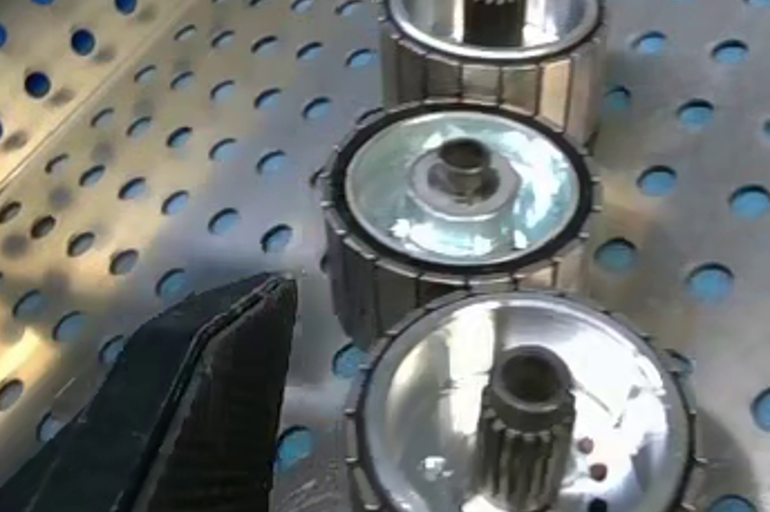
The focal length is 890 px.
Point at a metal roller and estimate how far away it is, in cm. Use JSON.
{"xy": [522, 470], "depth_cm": 8.6}
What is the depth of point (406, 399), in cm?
8.9
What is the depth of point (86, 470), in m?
0.064
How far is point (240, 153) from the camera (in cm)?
17.8
